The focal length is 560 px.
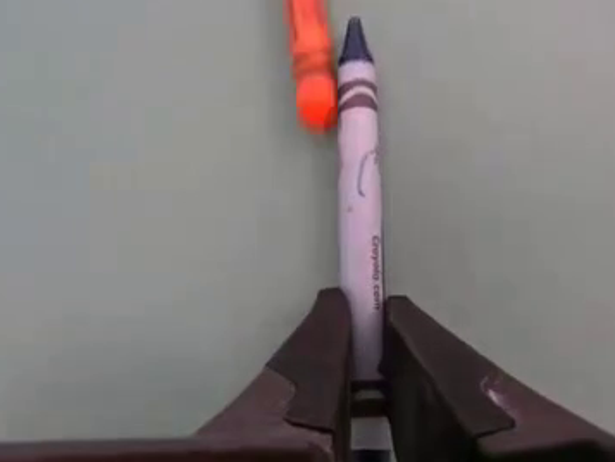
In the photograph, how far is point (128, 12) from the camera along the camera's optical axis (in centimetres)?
14.2

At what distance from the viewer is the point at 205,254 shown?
0.127 metres

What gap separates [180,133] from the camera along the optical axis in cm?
13.4

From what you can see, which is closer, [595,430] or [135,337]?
[595,430]

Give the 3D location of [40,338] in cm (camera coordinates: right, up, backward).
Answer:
(-5.8, -2.3, -12.2)

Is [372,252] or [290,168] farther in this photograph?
[290,168]

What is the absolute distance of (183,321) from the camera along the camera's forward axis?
4.86 inches

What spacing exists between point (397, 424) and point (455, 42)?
0.099 meters

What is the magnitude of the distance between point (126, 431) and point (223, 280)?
3.8cm

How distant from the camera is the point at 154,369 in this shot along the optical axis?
12.1 cm

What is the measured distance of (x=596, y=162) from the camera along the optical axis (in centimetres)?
13.6

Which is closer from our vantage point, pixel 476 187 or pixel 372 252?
pixel 372 252

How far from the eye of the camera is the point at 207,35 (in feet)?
0.462

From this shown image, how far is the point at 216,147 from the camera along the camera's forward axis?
13.4cm

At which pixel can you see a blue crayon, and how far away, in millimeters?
(360, 192), 112 millimeters

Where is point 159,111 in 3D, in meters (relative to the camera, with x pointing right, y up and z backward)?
(-0.036, 0.029, -0.135)

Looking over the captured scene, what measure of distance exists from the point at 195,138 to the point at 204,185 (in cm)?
1.2

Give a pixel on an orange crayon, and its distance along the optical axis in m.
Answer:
(302, 0), 0.124 m

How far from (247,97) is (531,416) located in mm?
101
